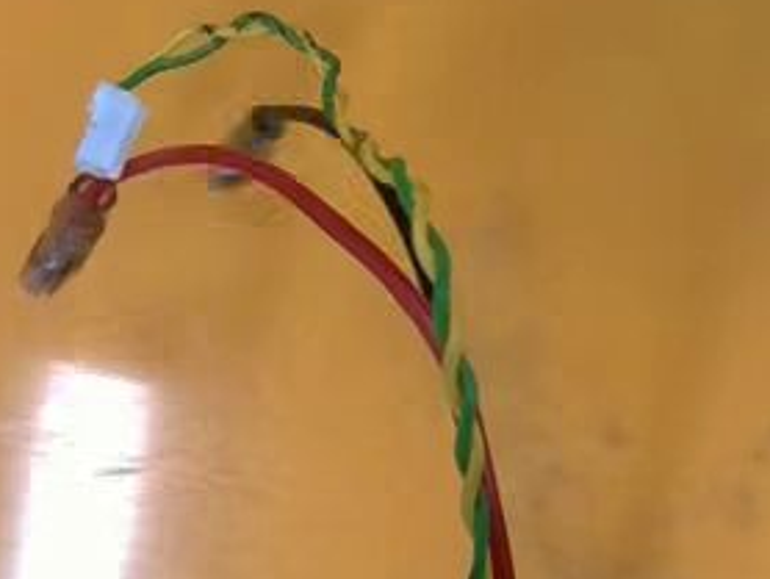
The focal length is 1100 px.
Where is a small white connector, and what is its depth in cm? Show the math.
Pixel: (114, 123)
Endpoints: (88, 173), (126, 93)
Span in the image = √((126 - 88)² + (173 - 93)²) = 89 px
Real span ≈ 1.3 cm
Depth = focal length · real span / span in the image = 1100 · 1.3 / 89 = 16.1 cm
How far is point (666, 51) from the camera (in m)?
0.156
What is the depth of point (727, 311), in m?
0.167
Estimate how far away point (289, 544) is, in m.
0.174
